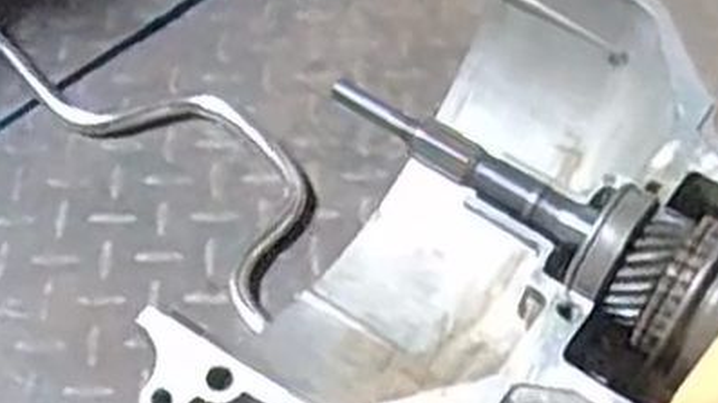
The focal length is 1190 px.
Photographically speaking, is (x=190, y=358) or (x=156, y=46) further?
(x=156, y=46)

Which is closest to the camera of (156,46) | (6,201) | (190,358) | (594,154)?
(190,358)

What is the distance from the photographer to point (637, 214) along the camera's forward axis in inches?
17.54

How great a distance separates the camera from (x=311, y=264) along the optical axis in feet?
2.010

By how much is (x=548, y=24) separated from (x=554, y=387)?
8.57 inches

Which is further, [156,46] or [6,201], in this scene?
[156,46]

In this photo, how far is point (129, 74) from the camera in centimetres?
72.4

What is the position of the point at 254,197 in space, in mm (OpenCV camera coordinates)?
(-57, -2, 649)

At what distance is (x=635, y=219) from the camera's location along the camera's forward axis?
1.461 feet

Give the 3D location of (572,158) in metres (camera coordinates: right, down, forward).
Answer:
(0.106, -0.021, 0.590)

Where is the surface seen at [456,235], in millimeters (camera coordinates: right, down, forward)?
(50, 17, 606)

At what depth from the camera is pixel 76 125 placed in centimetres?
69.0

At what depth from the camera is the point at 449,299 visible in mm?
591

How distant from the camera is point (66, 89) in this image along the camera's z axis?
2.347ft

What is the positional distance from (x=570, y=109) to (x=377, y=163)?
124 mm

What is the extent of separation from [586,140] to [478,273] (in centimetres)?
8.5

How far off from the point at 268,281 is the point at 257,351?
0.063 metres

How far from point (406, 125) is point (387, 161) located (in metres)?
0.171

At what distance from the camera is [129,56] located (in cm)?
73.9

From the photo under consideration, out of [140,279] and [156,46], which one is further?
[156,46]

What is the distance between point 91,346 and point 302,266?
112 mm

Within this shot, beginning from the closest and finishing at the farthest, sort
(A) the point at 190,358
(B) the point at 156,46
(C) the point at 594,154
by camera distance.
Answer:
(A) the point at 190,358 < (C) the point at 594,154 < (B) the point at 156,46

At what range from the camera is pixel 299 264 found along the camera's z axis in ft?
2.010
